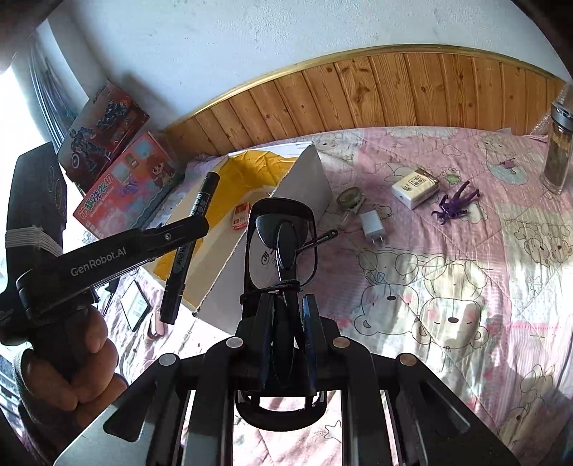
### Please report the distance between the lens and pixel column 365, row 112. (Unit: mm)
463 mm

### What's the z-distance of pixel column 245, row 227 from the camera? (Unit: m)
0.440 m

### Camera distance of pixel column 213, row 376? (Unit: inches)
2.3 in

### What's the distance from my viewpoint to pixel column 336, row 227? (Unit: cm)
35.0 cm

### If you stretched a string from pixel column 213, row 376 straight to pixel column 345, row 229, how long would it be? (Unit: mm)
308 mm

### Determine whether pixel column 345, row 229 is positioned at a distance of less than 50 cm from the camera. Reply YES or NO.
YES

